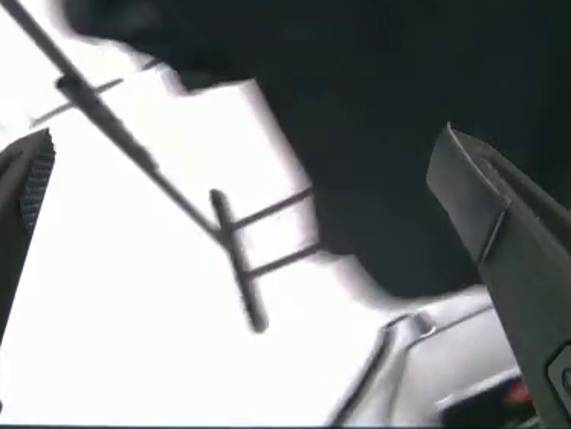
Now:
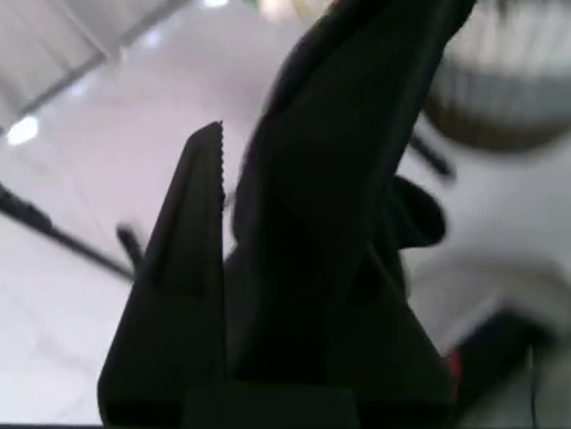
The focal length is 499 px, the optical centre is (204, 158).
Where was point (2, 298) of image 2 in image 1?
[94, 229]
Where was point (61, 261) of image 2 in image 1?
[152, 208]
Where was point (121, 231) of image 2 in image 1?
[214, 196]
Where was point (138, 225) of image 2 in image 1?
[229, 190]
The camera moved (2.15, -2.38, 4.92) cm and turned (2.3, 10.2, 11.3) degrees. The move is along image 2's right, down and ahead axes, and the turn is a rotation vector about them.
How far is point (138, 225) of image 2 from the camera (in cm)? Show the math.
In image 1: (229, 190)
Lens distortion: small
With the camera's turn undone = (229, 190) rotated by (-2.3, -10.2, -11.3) degrees = (148, 214)
Shift in y = 214 - 225 = -11 px
Pixels from centre = 214 - 158 = 56 px
Depth = (focal length * move down - pixels from centre * move ahead) / shift = (499 * (-2.38) - 56 * 4.92) / (-11) = (-1187.62 - 275.52) / (-11) = -1463.14 / (-11) = 133.0 cm
